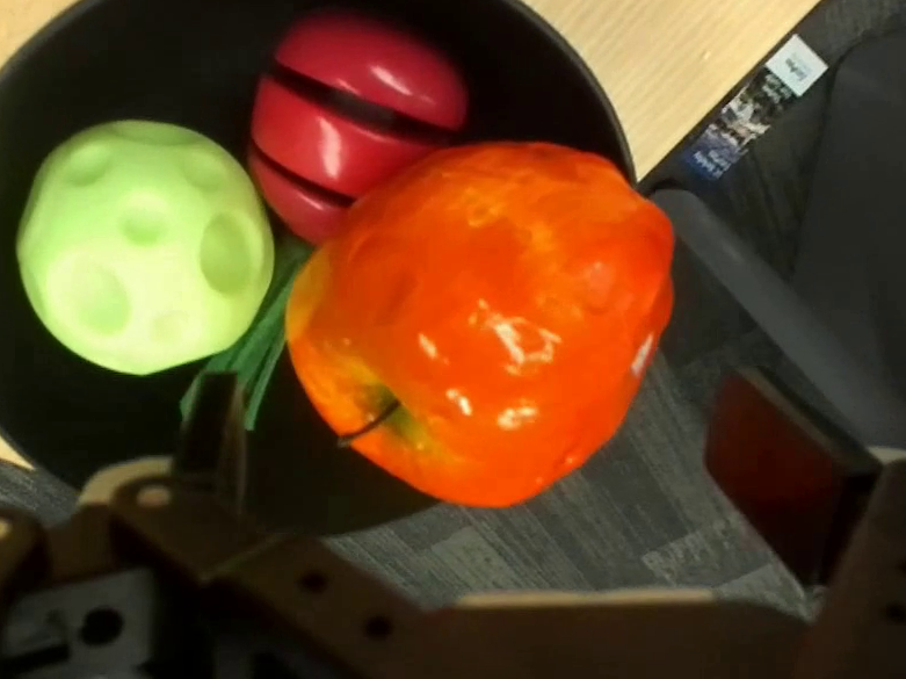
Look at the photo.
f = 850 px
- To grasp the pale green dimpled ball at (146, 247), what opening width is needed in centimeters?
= 7.0
